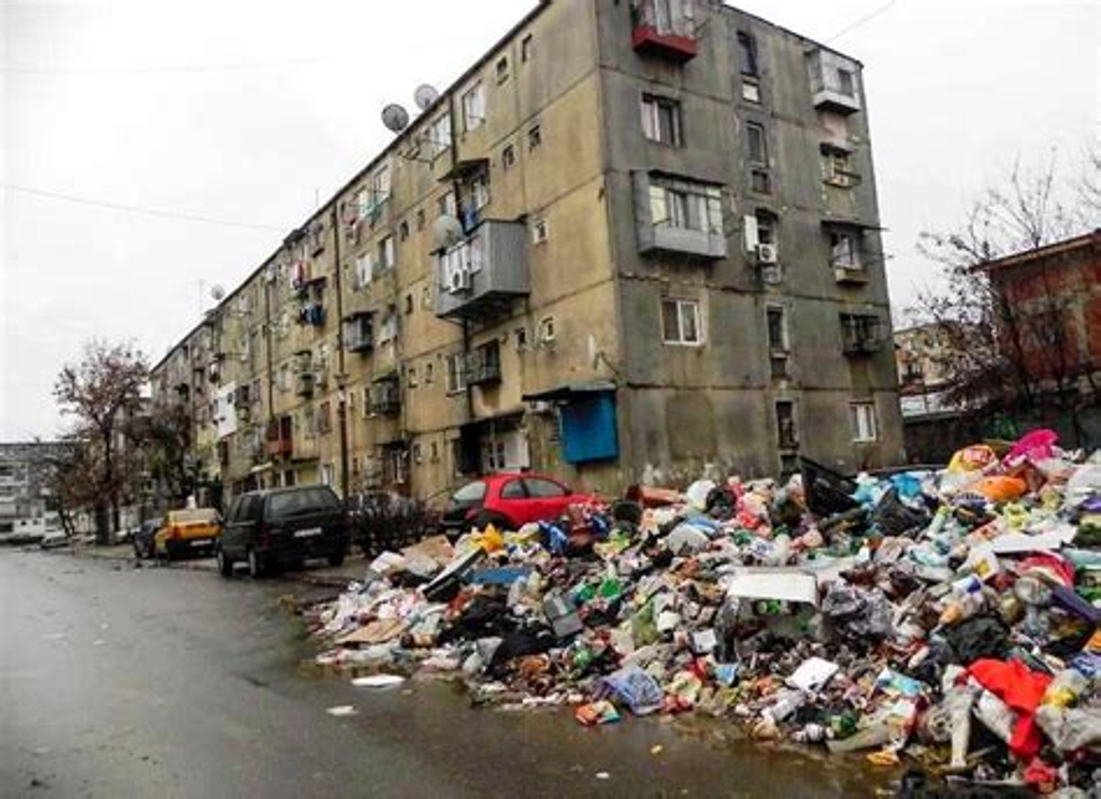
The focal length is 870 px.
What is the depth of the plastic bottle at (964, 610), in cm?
598.0
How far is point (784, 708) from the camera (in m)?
5.750
